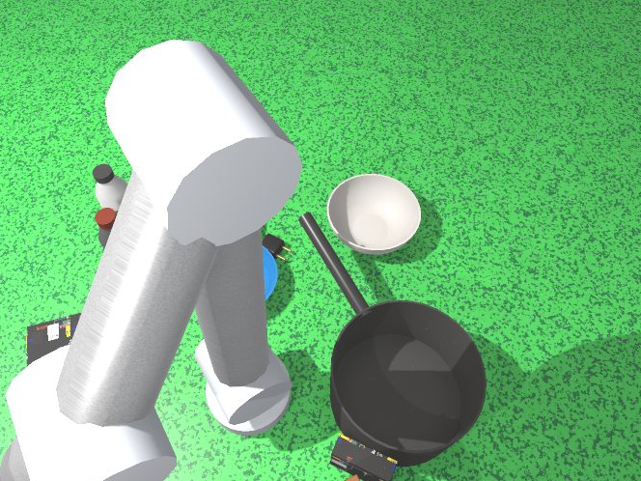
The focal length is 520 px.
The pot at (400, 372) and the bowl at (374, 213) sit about 29.1 cm from each other.
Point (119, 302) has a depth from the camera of 32.9 cm.
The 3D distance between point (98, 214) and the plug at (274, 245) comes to 28.5 cm.
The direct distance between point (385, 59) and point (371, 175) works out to 39.8 cm.
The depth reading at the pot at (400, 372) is 80.2 cm.
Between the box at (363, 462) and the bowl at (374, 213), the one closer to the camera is the box.
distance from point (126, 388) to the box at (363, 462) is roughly 40.9 cm
